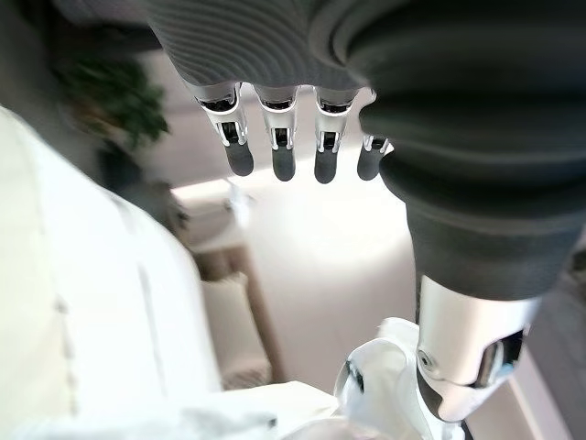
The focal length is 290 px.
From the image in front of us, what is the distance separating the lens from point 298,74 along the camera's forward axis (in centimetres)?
8.4

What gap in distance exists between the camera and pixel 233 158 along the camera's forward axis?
19.6 cm

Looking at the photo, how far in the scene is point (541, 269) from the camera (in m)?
0.08

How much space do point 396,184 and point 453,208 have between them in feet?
0.05

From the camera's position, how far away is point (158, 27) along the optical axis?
77 mm

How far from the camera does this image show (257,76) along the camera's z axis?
0.285 ft

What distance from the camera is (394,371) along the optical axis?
0.919 feet

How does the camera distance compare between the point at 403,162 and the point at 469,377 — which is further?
the point at 469,377

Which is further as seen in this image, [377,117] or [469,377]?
[469,377]

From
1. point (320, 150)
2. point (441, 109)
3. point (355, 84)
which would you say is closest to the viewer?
point (441, 109)

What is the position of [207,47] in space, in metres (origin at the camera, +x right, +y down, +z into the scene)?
(-0.025, -0.052, 0.079)

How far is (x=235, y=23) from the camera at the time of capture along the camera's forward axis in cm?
6.9

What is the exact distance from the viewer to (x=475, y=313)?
0.303 ft

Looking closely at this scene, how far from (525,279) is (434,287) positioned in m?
0.03

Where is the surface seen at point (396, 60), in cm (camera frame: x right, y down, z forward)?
(2.0, -3.6, 5.8)

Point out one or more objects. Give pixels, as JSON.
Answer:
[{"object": "pale bed", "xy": [82, 302]}]

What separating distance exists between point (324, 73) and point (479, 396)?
0.15 meters

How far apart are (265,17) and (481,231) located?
0.07 meters
